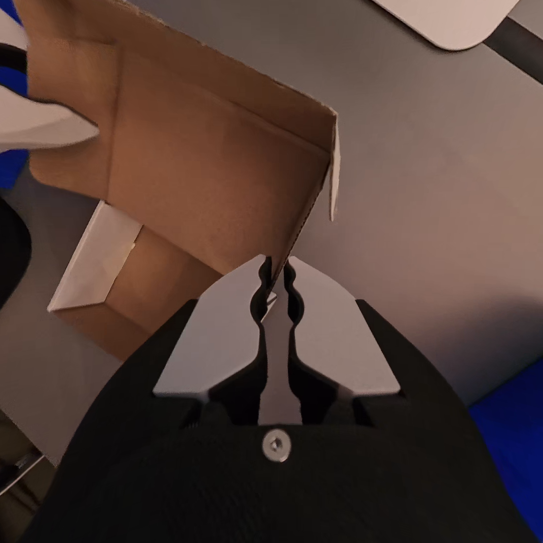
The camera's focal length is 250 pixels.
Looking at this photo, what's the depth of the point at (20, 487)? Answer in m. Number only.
0.298
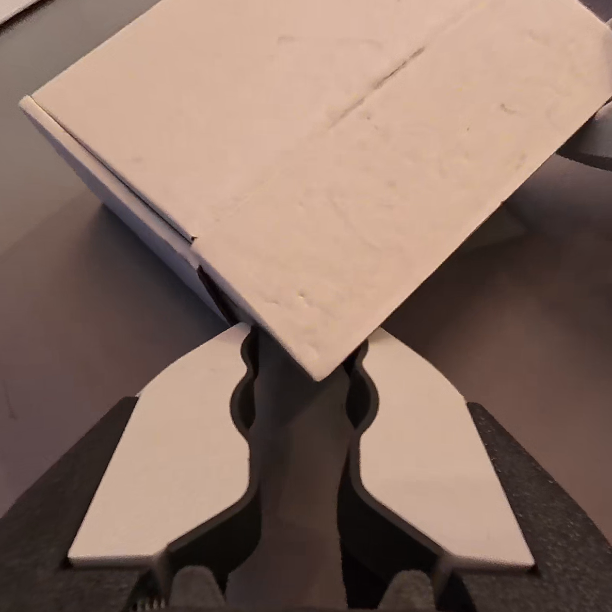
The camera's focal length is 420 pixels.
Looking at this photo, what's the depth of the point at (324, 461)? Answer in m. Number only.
0.144
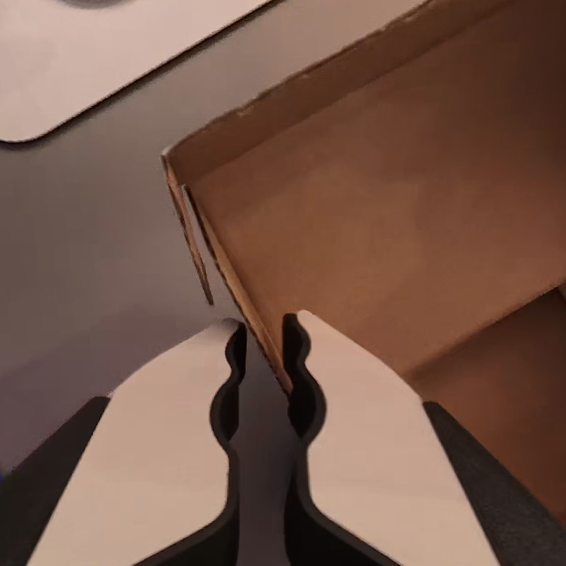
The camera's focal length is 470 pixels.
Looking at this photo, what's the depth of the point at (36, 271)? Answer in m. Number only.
0.245
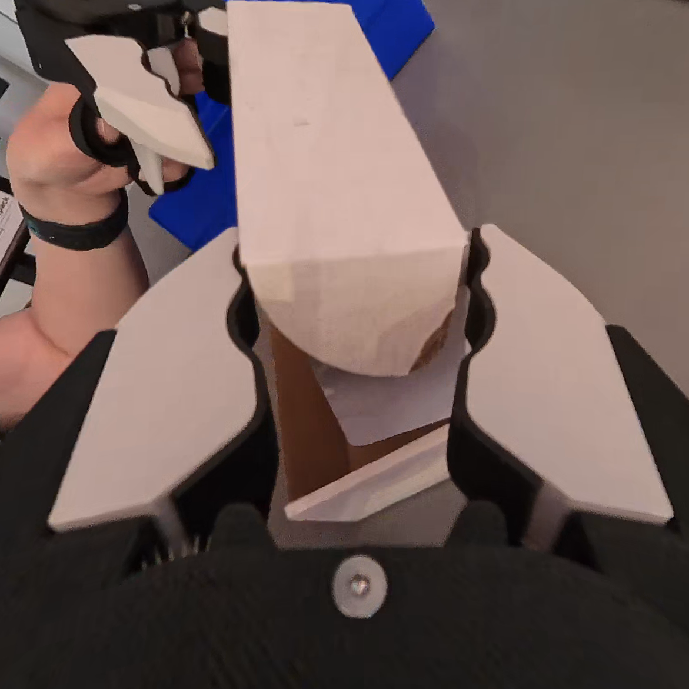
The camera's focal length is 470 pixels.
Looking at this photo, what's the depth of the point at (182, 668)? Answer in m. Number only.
0.052
